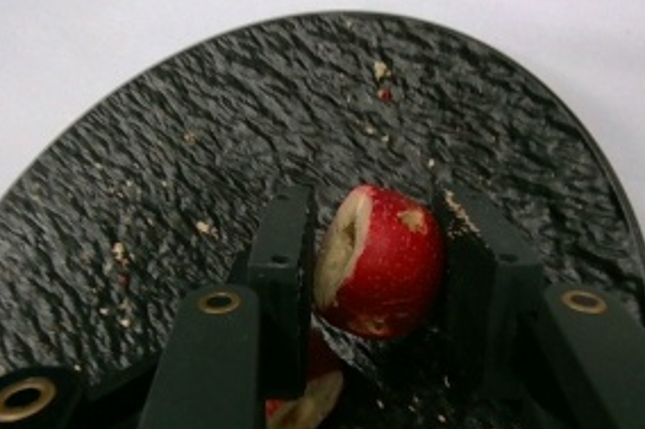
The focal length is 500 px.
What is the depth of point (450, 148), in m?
0.134
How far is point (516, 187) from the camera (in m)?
0.118
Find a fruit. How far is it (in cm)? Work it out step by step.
Pixel: (378, 268)
Opposite edges: (356, 331), (406, 197)
Size in pixels = sqrt((406 - 356)**2 + (331 - 197)**2) = 143 px
True size ~ 2.6 cm
Depth = focal length * true size / size in pixels = 500 * 2.6 / 143 = 9.1 cm
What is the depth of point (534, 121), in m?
0.122
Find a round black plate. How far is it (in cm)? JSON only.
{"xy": [275, 110], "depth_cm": 17.0}
